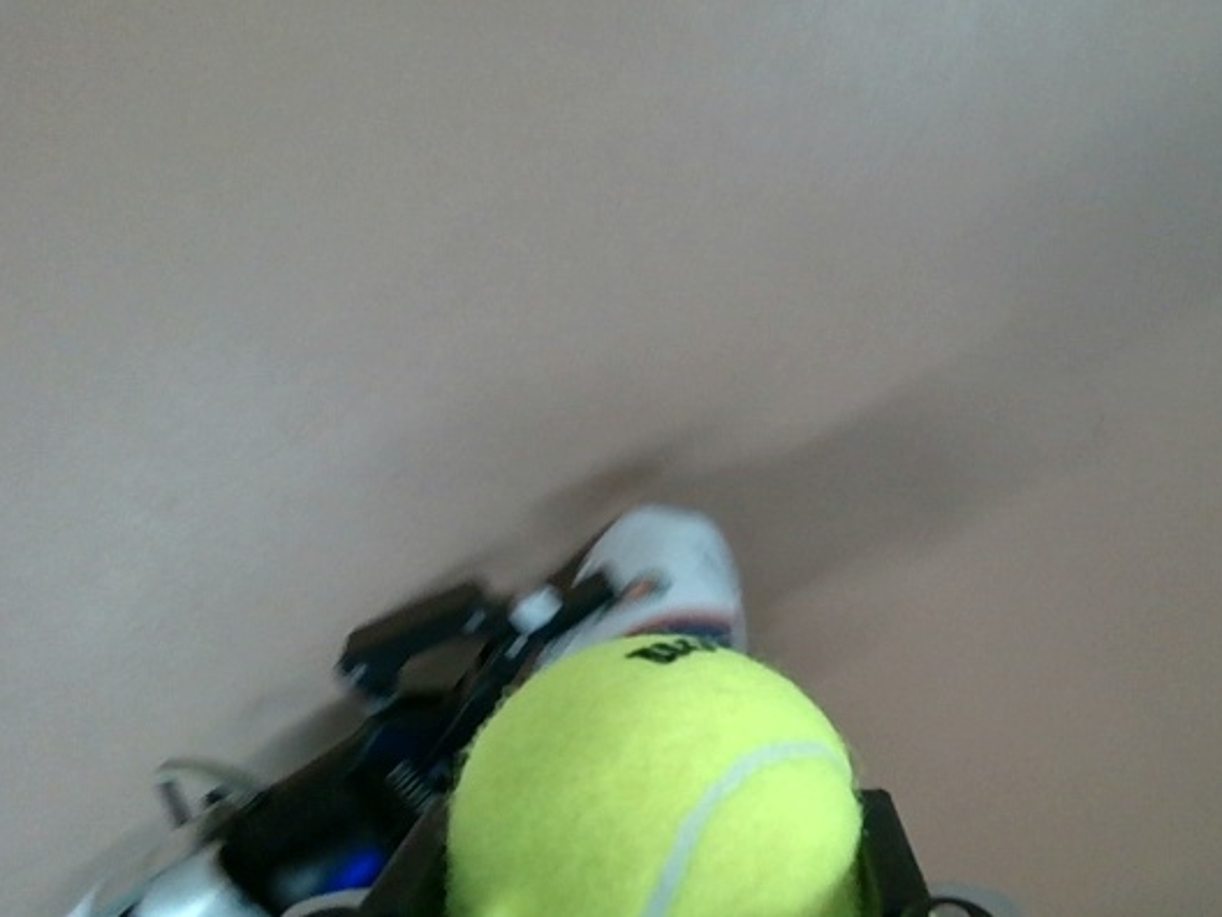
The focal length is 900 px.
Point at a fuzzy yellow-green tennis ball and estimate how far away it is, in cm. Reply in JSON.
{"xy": [660, 846], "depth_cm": 12.2}
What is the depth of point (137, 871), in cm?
31.7
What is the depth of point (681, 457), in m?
0.44
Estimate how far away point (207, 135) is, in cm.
39.2
